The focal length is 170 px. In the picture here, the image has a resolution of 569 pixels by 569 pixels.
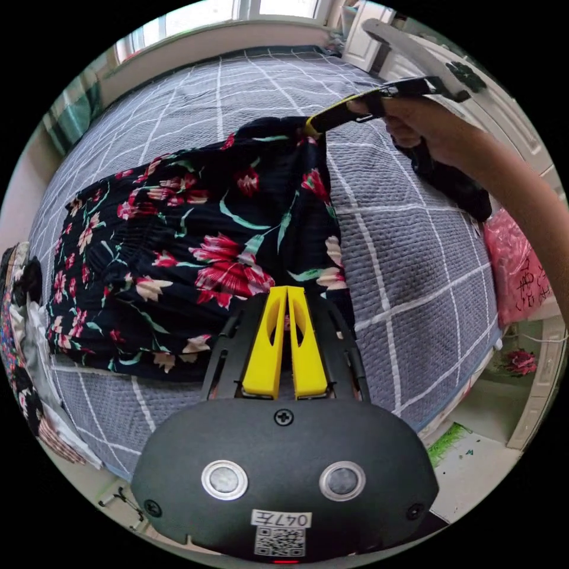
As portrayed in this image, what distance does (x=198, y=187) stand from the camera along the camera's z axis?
0.567ft

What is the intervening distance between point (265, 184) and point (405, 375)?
331 mm

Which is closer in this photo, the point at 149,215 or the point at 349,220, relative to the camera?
the point at 149,215

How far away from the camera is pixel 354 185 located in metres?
0.227

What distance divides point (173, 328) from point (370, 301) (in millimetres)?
234

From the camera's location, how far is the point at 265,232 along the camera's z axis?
0.180 metres

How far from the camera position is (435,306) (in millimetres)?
213

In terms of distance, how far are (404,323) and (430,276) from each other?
0.330 feet

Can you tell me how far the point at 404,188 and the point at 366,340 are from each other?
0.968 ft

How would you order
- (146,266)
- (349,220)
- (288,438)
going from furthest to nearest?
1. (349,220)
2. (146,266)
3. (288,438)

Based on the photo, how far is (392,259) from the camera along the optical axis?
21.5cm

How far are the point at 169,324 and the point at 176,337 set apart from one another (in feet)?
0.052

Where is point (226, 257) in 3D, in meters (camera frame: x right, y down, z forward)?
(-0.066, -0.035, 0.173)

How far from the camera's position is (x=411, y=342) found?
7.94 inches

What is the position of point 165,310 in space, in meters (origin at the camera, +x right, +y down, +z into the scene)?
(-0.128, 0.022, 0.146)

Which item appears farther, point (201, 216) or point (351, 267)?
point (351, 267)

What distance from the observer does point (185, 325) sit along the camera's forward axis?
15.0cm

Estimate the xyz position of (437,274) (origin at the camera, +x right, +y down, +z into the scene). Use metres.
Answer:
(0.263, -0.027, 0.222)

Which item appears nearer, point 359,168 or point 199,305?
point 199,305

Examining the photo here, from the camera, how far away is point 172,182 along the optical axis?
0.515 feet

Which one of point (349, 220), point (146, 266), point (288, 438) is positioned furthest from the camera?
point (349, 220)

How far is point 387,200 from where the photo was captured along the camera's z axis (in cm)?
23.0

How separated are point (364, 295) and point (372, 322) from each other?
0.036 metres
